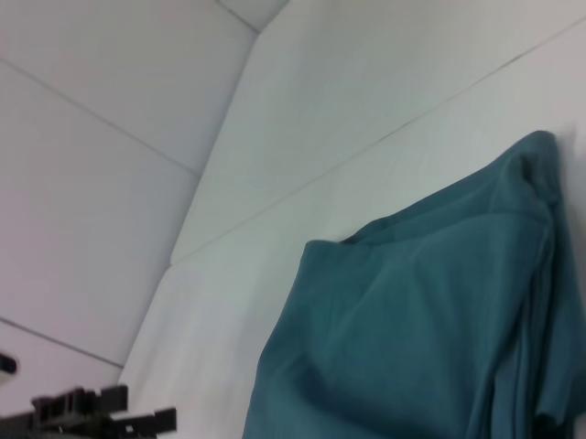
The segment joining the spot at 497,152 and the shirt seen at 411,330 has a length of 14.0 centimeters.
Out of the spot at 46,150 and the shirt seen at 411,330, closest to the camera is the shirt seen at 411,330.
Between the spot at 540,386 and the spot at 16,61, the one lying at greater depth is the spot at 16,61.
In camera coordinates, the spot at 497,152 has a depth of 39.4 centimeters.
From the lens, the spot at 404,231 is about 43.2 centimeters away.
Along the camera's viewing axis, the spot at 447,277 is 36.7 centimeters out.
